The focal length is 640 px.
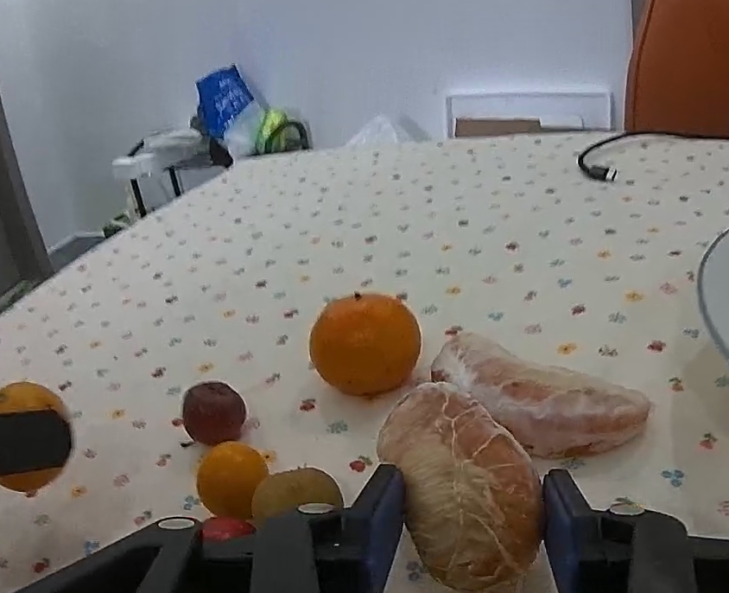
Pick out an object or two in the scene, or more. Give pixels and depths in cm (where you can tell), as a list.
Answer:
- black cable (599, 172)
- peeled pomelo segment (472, 495): 11.8 cm
- greenish fruit (297, 493)
- small orange fruit (232, 475): 20.0 cm
- dark red fruit (213, 413): 23.7 cm

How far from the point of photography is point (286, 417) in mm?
252

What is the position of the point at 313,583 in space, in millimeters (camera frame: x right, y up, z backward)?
(-7, -35, -74)

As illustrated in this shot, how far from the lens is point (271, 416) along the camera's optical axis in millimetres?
255

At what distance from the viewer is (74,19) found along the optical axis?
2201 millimetres

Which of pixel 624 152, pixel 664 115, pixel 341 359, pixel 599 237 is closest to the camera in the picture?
pixel 341 359

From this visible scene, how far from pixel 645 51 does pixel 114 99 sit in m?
2.210

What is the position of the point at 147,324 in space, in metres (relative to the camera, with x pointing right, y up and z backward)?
(-0.124, -0.015, -0.353)

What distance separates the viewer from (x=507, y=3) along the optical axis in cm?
158.1

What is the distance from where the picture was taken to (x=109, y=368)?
317mm

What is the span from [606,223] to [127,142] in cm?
235.4

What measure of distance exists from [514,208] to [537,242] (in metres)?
0.051

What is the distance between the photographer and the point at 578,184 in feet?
1.376

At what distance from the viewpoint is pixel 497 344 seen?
24.7cm

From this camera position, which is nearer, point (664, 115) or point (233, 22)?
point (664, 115)

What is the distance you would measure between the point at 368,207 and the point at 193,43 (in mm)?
1881

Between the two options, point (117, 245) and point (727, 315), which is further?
point (117, 245)

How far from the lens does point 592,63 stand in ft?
5.132
